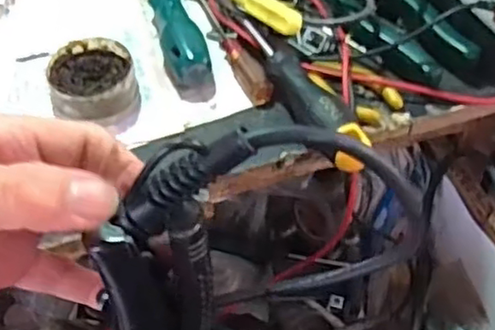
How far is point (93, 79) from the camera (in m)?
0.41
